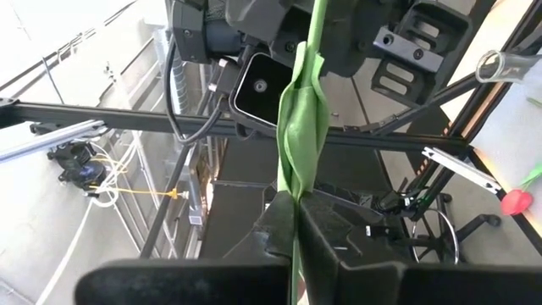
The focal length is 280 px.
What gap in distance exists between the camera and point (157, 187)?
413.5 centimetres

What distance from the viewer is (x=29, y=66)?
205.4cm

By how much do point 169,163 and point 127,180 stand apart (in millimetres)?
1039

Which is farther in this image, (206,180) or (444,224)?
(206,180)

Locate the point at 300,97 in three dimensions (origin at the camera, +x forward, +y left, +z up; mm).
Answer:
(100, -10, 21)

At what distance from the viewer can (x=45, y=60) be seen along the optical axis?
7.139ft

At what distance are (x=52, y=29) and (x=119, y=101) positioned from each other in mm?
1025

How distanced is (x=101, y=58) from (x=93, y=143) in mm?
948

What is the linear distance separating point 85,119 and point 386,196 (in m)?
0.75

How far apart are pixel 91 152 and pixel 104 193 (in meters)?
0.62

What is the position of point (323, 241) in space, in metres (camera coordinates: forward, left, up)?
(0.069, -0.013, -0.022)

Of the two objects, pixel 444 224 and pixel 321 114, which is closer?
pixel 321 114

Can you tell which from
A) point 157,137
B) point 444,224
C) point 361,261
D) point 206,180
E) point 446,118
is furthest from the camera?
point 206,180

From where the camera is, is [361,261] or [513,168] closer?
[361,261]

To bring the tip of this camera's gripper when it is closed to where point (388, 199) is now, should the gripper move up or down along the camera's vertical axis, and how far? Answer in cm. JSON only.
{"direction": "down", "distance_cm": 10.2}

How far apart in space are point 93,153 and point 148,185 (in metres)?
1.42

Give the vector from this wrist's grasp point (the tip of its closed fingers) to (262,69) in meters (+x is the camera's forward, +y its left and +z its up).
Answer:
(0.065, 0.017, 0.073)

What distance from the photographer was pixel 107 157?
2.67 meters

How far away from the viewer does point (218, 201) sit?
242.0 cm

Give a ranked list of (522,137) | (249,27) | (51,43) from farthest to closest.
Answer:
1. (51,43)
2. (522,137)
3. (249,27)

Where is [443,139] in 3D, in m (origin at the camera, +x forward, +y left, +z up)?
(0.598, -0.377, 0.033)

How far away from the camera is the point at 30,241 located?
2208 mm

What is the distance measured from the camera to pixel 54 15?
225.9 centimetres

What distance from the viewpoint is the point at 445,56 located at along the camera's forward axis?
159 mm

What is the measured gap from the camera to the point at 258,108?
0.585ft

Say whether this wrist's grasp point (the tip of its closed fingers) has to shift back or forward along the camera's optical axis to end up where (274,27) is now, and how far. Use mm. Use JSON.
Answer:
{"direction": "forward", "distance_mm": 28}

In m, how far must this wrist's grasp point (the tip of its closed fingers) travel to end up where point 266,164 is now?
2.60
